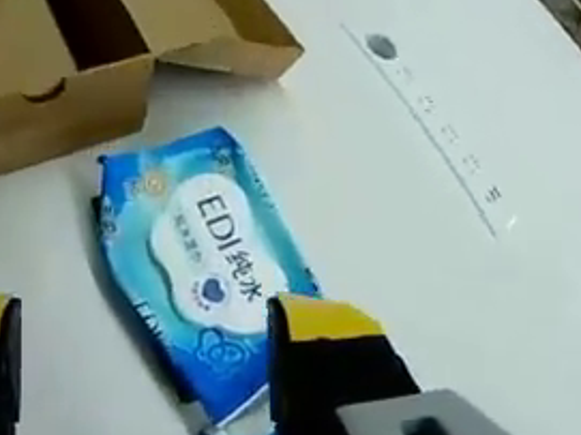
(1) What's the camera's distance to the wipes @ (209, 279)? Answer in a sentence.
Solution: I'd say 278 millimeters.
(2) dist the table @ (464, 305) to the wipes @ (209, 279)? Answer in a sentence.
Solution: That's roughly 246 millimeters.
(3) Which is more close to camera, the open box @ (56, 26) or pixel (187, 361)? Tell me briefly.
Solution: Pixel (187, 361), I think.
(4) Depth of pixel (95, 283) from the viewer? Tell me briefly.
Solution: 283 millimeters.
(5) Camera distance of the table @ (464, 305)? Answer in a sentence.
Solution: The table @ (464, 305) sits about 393 millimeters away.
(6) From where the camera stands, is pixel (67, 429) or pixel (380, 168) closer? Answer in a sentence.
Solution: Pixel (67, 429) is closer.
